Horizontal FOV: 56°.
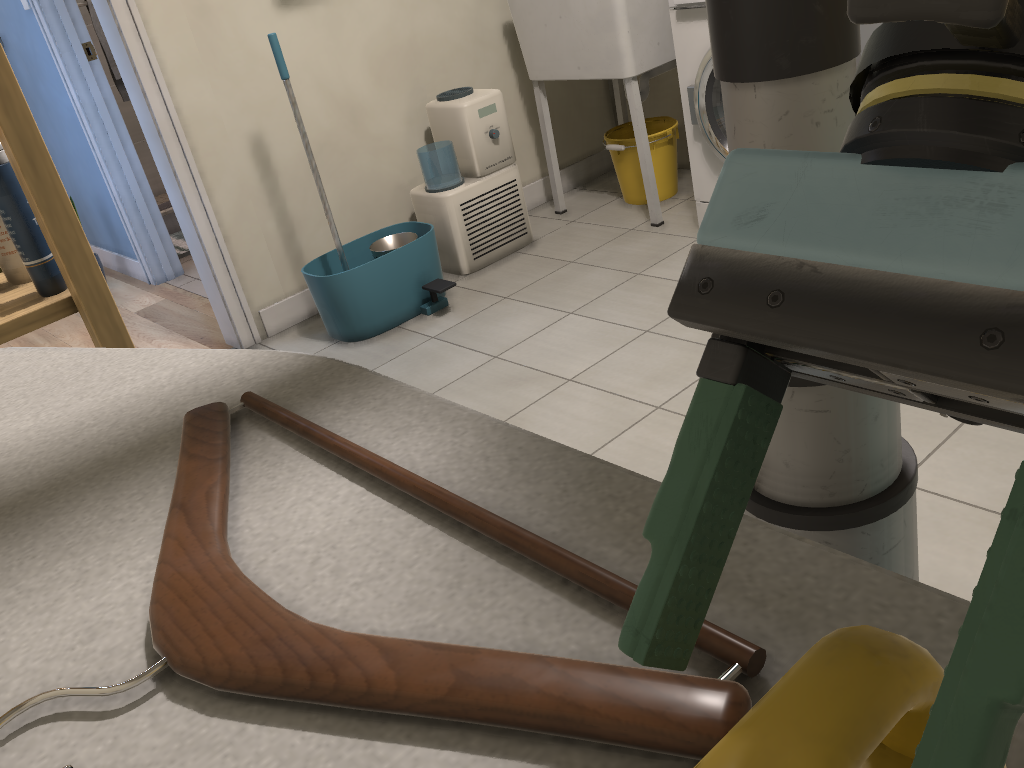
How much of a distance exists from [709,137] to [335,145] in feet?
4.104

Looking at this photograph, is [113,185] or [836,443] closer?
[836,443]

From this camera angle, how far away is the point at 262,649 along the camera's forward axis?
1.285ft

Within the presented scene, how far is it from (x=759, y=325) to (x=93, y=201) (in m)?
4.521

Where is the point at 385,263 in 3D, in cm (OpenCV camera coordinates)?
(-39.5, -37.6, 298.8)

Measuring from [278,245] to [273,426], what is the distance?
2.721 meters

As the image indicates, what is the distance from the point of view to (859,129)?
21.9 centimetres

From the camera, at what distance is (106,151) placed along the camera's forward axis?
384.2 cm

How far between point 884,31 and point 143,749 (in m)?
0.357

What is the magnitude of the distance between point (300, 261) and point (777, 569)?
9.979ft

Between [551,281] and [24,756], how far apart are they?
2.813 m

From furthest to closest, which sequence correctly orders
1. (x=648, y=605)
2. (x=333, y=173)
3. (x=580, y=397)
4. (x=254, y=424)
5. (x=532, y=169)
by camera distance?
(x=532, y=169), (x=333, y=173), (x=580, y=397), (x=254, y=424), (x=648, y=605)

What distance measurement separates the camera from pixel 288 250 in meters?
3.234

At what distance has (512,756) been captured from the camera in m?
0.333

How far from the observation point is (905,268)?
20.5 centimetres

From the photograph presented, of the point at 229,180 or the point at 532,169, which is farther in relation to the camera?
the point at 532,169

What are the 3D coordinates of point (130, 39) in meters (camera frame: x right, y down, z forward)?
(-1.098, -0.991, 2.755)

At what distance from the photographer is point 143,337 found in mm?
3535

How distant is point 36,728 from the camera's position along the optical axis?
401 millimetres

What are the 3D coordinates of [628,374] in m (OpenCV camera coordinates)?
(0.299, -0.024, 2.453)

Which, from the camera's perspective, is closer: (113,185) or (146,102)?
(146,102)

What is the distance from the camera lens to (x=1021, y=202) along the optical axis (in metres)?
0.192

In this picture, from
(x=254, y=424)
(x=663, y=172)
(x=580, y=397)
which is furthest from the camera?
(x=663, y=172)
